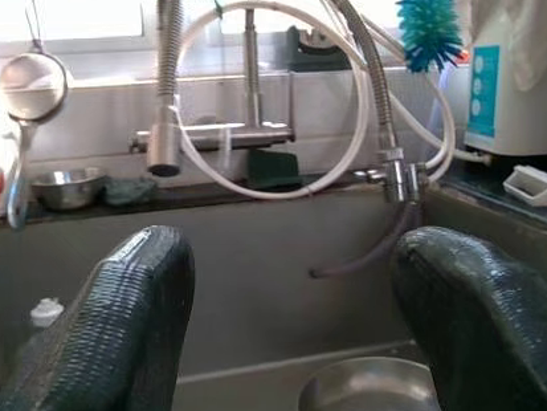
Given the spot at pixel (141, 298) and the spot at pixel (399, 183), the farther one from the lens is the spot at pixel (399, 183).
From where the picture was taken, the spot at pixel (302, 58) is about 69 cm away.
From the viewpoint of this photo, the spot at pixel (366, 106) is 65 cm away.
The spot at pixel (307, 283) sits 64 cm from the camera.
